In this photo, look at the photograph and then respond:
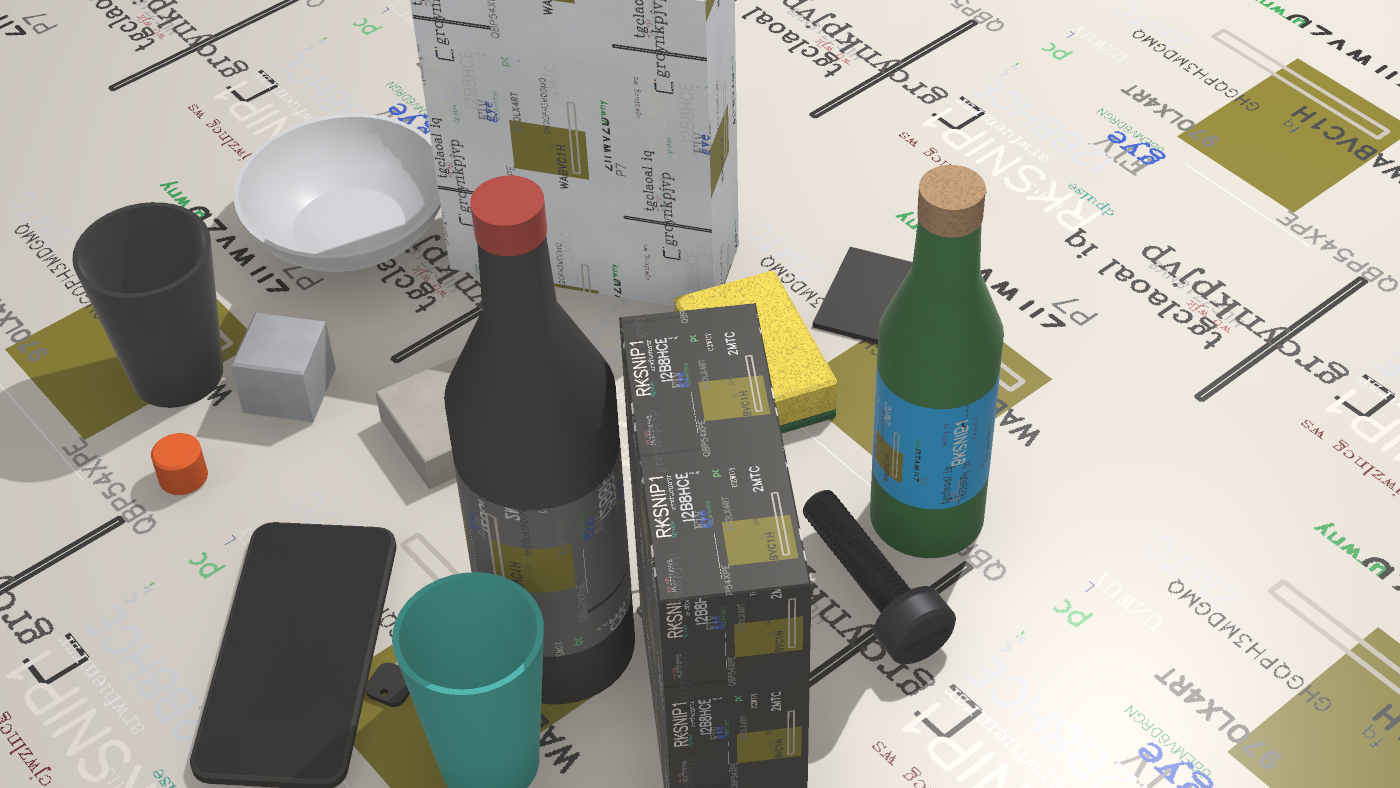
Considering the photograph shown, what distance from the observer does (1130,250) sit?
1314 mm

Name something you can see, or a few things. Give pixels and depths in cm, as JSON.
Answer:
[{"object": "bottle", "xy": [937, 379], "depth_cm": 106.5}, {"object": "phone", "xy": [295, 657], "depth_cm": 112.2}]

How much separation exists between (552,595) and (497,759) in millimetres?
79

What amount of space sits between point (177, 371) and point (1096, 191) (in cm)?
54.7

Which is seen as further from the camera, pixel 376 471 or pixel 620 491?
pixel 376 471

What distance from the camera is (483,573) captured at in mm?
1032

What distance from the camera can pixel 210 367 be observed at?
1.242 meters

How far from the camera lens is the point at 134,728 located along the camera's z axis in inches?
43.52

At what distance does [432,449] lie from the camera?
1.192m

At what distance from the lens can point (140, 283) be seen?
1.246 metres

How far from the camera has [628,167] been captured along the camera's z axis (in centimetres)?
122.0

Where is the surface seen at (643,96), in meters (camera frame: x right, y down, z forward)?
(-0.030, -0.156, 1.180)

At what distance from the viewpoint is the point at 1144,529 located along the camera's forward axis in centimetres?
117.4

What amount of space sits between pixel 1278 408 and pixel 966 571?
209 mm

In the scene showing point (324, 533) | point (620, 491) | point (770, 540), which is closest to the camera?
point (770, 540)

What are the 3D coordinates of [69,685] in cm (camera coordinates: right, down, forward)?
(-31.4, 14.5, 112.4)

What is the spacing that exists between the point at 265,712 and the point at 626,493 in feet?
0.735

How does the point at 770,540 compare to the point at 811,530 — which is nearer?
the point at 770,540
